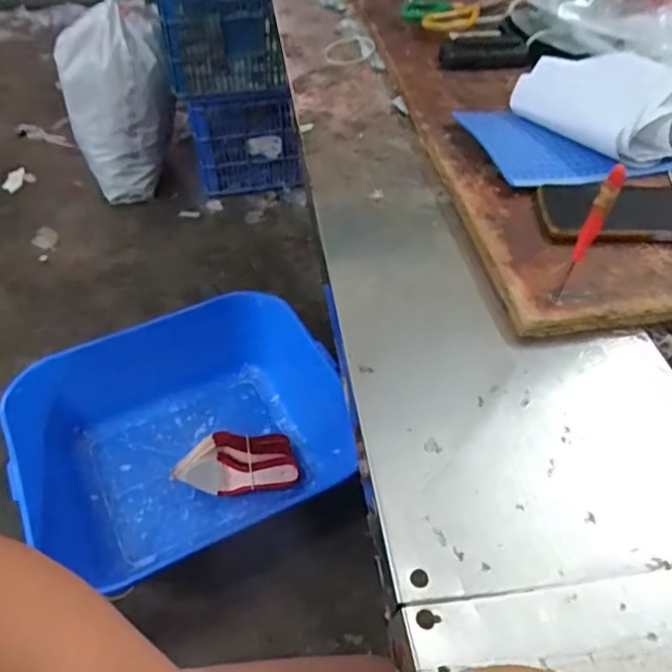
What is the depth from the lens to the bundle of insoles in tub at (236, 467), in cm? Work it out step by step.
Edge pixels: (173, 469), (300, 469)
Physical size across the view ≈ 25.3 cm
Size in the image = 300 − 173 = 127 px
Focal length ≈ 590 px
Distance from the camera = focal length × physical size / size in the image = 590 × 25.3 / 127 = 117.5 cm
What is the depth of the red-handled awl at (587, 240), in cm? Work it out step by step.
Edge pixels: (622, 164), (553, 301)
Physical size across the view ≈ 10.8 cm
Size in the image = √((622 − 553)² + (301 − 164)²) = 153 px
Distance from the camera = focal length × physical size / size in the image = 590 × 10.8 / 153 = 41.6 cm
